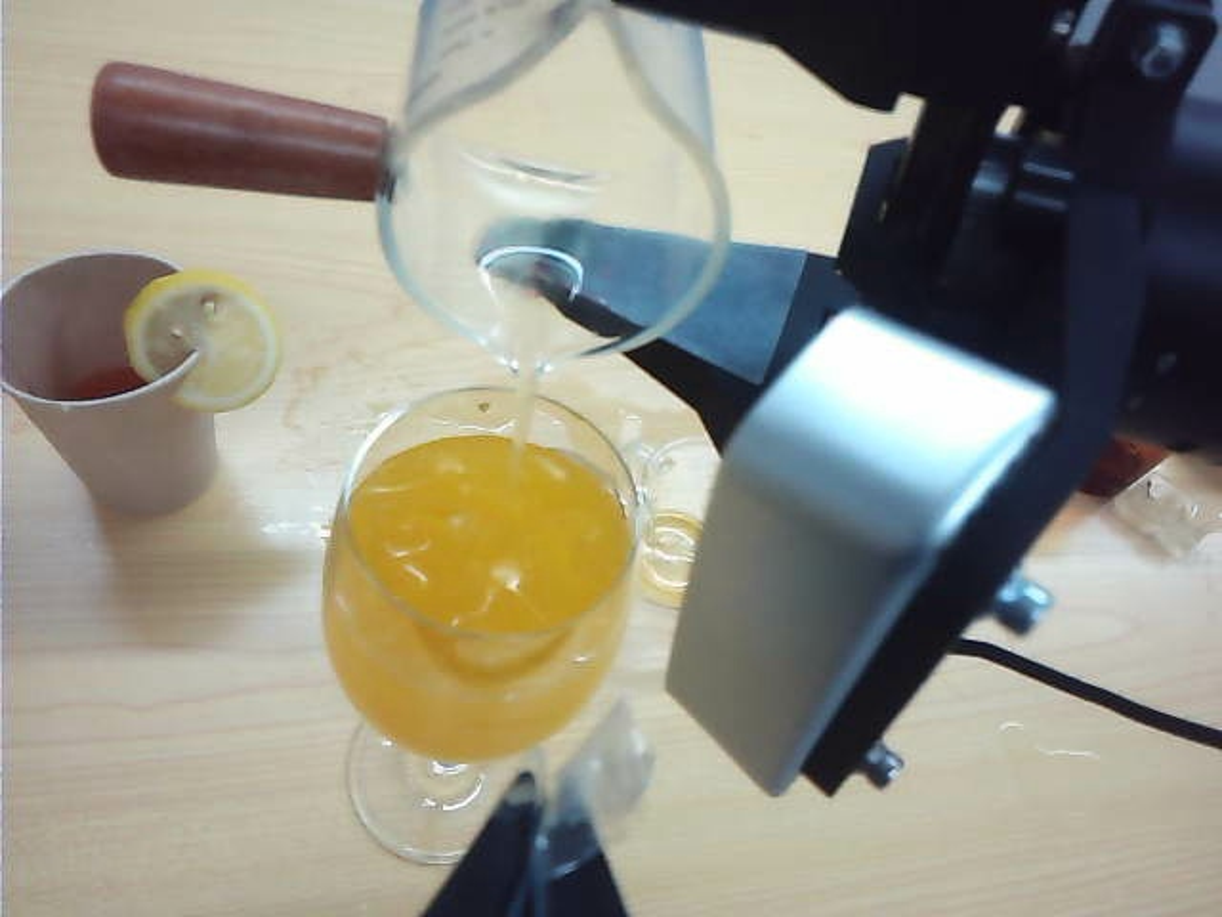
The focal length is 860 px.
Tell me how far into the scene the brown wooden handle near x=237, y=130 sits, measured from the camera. It's about 0.14 meters away.
